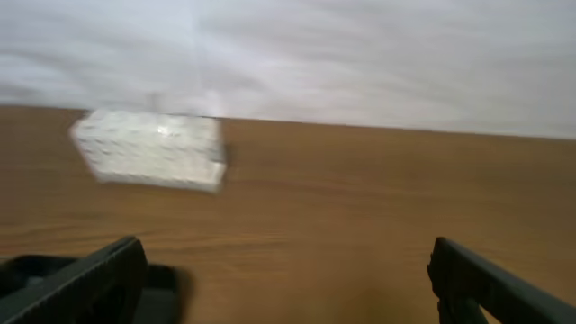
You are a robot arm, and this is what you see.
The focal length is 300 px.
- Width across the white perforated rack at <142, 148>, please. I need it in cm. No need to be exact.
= 10
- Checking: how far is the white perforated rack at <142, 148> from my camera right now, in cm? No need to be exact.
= 38
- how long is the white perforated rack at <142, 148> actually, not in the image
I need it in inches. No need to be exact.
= 8
